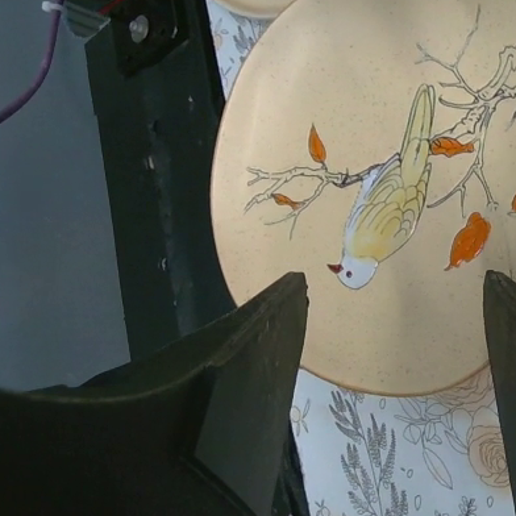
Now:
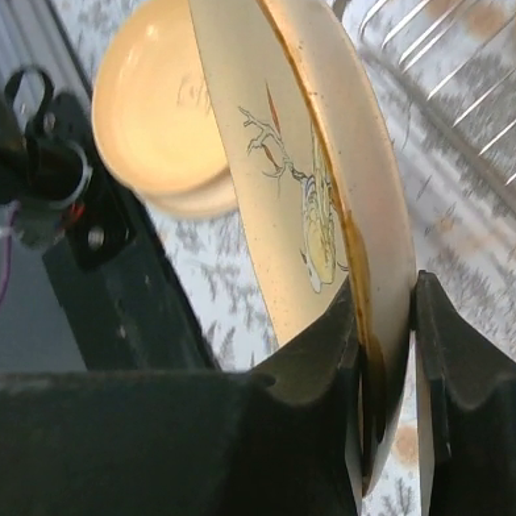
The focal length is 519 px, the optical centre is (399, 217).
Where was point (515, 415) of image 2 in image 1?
on the gripper
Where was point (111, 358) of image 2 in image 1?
[134, 194]
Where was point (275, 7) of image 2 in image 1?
out of view
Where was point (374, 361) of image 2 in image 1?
on the gripper
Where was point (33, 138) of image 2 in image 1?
out of view
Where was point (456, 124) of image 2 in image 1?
out of view
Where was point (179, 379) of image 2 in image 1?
on the gripper
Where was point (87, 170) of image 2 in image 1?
out of view
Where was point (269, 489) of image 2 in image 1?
on the gripper
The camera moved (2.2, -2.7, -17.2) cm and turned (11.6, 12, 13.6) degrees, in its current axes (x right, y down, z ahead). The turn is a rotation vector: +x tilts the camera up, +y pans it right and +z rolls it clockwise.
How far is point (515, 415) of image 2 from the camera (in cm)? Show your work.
In image 1: it moves with the camera, so can't triangulate
Estimated depth ≈ 3.4 cm
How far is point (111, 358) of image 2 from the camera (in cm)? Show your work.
In image 1: (134, 194)
Lens distortion: small
With the camera's turn undone = (134, 194) rotated by (-11.6, -12, -13.6) degrees = (-15, 393)
Shift in x = -15 - 111 = -126 px
Pixels from centre = -15 - 399 = -414 px
Depth = (focal length × move right - pixels from centre × move ahead) / shift = (519 × 2.2 - (-414) × (-17.2)) / (-126) = (1141.8 - 7120.8) / (-126) = -5979 / (-126) = 47.5 cm
